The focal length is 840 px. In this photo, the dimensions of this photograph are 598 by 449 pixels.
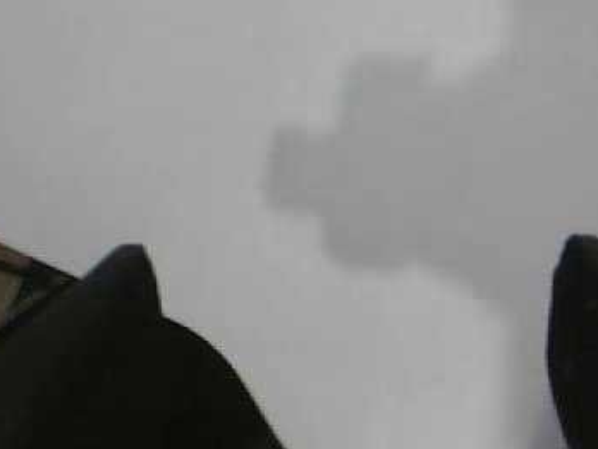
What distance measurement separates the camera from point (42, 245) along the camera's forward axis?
0.258 meters

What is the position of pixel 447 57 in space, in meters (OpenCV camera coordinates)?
(0.038, -0.043, 0.212)

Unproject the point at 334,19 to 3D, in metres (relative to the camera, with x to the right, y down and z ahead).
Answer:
(0.009, -0.054, 0.220)

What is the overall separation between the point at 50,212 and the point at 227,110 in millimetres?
63

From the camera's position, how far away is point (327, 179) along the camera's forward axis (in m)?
0.227

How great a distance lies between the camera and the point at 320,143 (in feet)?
0.743

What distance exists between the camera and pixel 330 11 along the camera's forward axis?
0.220 metres

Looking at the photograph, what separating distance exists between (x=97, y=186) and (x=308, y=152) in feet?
0.213

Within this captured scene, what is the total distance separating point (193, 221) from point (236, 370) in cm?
4.3

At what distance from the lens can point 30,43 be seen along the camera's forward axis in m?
0.251

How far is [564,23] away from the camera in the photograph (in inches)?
7.95

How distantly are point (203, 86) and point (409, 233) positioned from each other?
2.77 inches

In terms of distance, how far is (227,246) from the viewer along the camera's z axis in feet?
0.784

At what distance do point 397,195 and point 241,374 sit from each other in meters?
0.067

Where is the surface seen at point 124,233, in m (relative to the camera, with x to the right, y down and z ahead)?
(-0.050, 0.002, 0.249)

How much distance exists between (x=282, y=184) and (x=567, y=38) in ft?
0.278

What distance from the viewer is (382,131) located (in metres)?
0.220

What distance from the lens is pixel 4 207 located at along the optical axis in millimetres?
260
